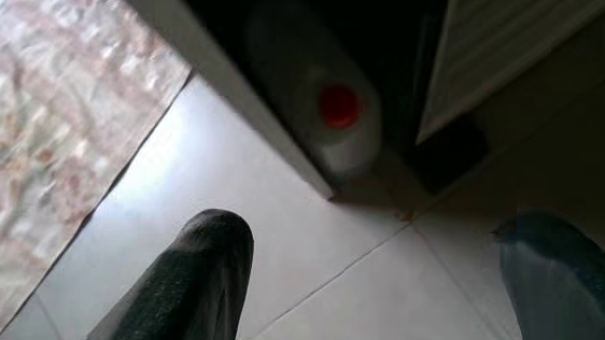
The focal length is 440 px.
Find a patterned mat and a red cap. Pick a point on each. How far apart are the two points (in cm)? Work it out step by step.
Patterned mat: at (64, 99), depth ~ 76.0 cm
Red cap: at (323, 108), depth ~ 43.8 cm
Offset in the image plane ~ 48.2 cm
Depth offset = 76.0 - 43.8 = 32.2 cm
Distance = sqrt(offset in the image plane**2 + depth offset**2) = sqrt(48.2**2 + 32.2**2) = 58.0 cm
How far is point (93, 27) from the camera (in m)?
0.764
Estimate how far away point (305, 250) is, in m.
0.685
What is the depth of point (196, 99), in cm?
72.9
